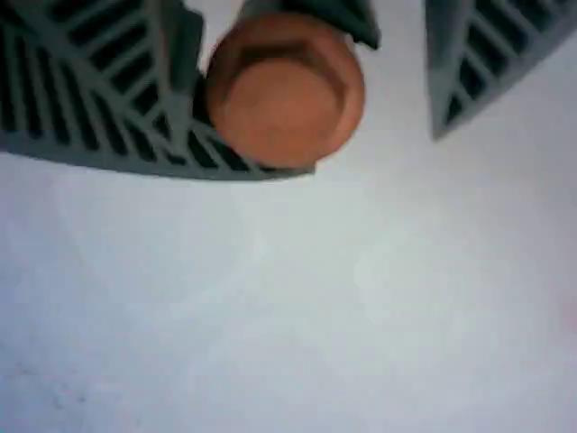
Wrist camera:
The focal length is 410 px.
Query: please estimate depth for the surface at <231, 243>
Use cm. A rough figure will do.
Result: About 22 cm
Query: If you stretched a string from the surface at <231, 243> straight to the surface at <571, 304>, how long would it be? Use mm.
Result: About 226 mm
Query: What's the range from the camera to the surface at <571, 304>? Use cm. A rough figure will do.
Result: About 27 cm
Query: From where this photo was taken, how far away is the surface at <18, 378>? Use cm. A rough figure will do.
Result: About 19 cm
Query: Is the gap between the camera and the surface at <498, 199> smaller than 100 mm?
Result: No
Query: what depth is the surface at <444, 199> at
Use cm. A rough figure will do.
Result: About 26 cm
